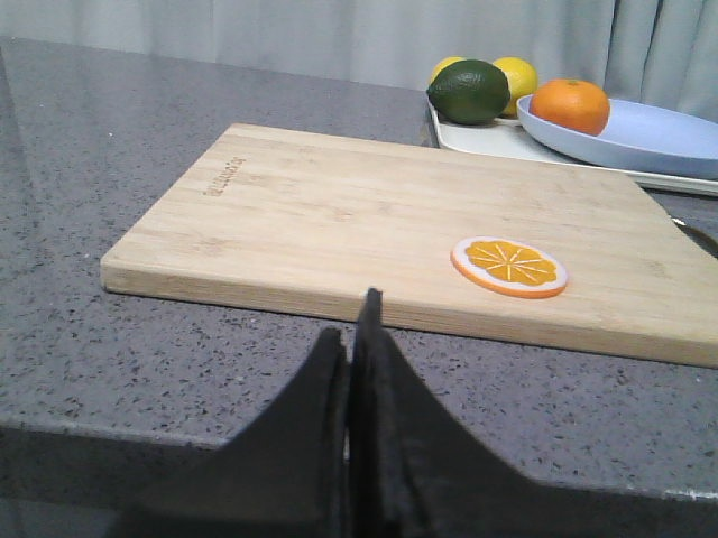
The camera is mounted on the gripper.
wooden board in view - yes
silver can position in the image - no silver can in this image
3D dist the surface at [552, 436] to the surface at [203, 469] - 7 in
pixel of the orange slice - [511, 266]
the surface at [24, 26] range from camera - 29 in
